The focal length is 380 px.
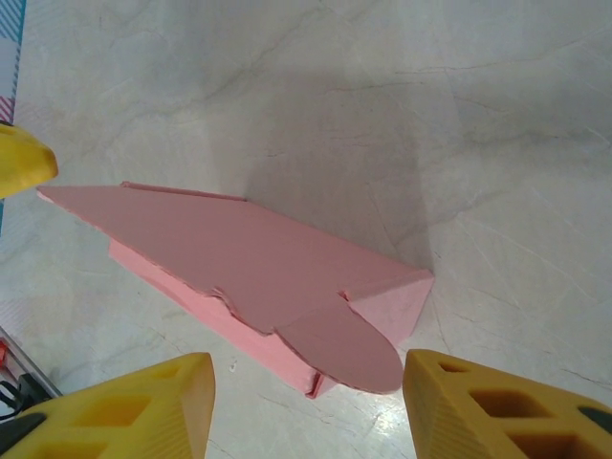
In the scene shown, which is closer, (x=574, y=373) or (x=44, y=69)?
(x=574, y=373)

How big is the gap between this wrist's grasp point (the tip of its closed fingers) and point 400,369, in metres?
0.03

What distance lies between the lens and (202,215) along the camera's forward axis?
0.20 meters

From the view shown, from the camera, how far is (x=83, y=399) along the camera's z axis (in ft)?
0.23

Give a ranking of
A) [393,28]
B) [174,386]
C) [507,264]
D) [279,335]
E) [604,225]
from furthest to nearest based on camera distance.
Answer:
1. [393,28]
2. [507,264]
3. [604,225]
4. [279,335]
5. [174,386]

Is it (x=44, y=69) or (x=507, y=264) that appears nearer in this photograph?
(x=507, y=264)

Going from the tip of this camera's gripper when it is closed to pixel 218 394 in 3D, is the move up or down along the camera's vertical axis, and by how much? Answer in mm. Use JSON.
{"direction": "down", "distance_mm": 99}

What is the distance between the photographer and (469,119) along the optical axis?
0.20m

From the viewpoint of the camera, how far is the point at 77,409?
0.215 feet

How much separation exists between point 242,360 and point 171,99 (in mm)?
239

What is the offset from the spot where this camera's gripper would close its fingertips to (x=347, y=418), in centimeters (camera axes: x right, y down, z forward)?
(2.8, 8.5, 14.6)

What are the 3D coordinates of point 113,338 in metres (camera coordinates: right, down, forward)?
(-0.199, 0.114, 0.396)

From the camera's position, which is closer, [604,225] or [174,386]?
[174,386]

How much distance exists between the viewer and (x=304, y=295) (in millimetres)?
128

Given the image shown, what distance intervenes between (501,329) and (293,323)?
13.7 cm

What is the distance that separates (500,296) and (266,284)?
13.1 centimetres

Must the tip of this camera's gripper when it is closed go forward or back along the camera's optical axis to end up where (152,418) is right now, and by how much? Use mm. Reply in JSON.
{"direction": "back", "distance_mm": 31}

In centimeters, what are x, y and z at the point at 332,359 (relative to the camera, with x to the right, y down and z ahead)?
(0.8, 3.3, 9.7)

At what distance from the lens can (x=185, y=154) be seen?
332 millimetres

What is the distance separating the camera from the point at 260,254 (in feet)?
0.53

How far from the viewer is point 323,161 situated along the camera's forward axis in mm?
252

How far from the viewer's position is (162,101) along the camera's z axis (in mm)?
353

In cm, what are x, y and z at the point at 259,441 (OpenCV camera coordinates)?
(-3.1, 15.8, 28.0)

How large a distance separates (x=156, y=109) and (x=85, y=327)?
0.26 metres

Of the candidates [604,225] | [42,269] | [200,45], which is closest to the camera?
[604,225]

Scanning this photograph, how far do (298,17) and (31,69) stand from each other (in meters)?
0.47

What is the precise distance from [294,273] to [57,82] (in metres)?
0.50
